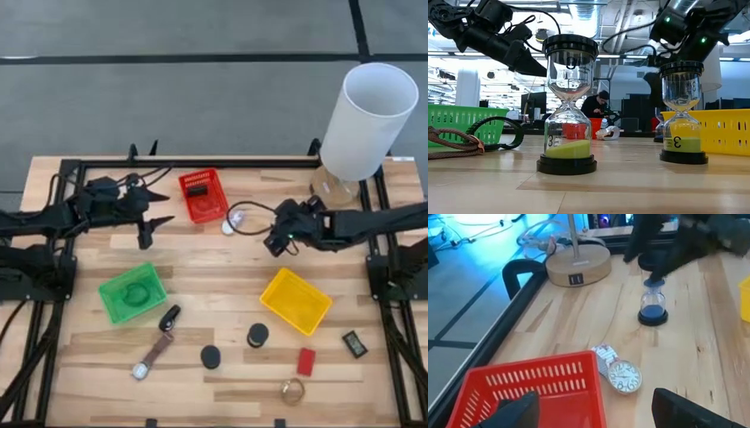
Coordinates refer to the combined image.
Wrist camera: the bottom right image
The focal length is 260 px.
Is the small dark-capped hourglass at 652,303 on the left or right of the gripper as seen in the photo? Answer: right
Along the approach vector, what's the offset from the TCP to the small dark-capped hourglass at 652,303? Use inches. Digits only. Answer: 11.7
